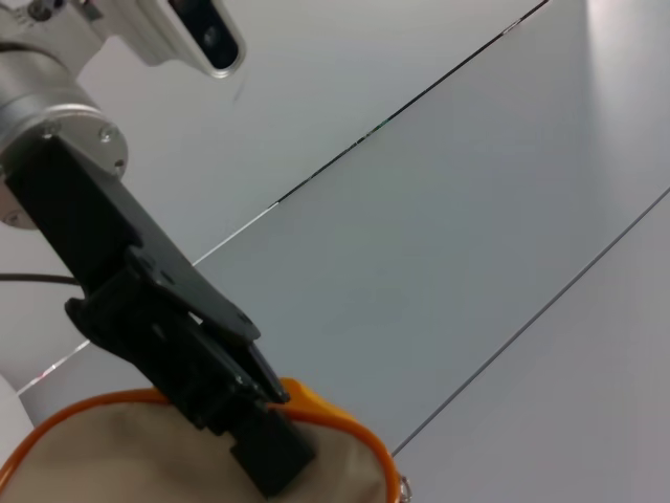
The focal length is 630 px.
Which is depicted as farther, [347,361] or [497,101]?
[497,101]

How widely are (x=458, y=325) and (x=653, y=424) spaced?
196mm

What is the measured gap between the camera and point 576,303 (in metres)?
0.624

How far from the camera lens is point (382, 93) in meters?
0.905

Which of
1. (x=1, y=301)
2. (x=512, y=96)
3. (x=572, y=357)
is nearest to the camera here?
(x=572, y=357)

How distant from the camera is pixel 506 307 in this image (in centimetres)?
64.3

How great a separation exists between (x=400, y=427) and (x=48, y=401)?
0.449 m

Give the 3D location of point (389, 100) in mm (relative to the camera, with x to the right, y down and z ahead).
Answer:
(69, -221, 918)

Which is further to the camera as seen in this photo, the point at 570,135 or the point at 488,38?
the point at 488,38

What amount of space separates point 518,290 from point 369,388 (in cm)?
18.3

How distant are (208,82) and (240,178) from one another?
0.137 m

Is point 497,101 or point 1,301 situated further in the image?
point 497,101

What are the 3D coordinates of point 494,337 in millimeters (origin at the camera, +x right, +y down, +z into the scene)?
(150, 83, 623)

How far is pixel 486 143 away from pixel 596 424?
1.353 feet

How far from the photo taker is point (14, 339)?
75.7cm

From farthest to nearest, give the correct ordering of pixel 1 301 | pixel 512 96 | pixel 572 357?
pixel 512 96
pixel 1 301
pixel 572 357

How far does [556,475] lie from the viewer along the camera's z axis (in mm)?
518

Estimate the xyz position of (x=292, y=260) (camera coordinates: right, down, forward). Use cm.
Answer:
(-6.2, 0.9, 79.6)

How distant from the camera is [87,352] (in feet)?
2.667

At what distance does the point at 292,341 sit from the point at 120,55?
0.353m

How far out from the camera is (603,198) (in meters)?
0.707

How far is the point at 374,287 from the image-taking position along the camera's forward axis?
2.363 ft

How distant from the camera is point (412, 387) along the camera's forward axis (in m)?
0.614
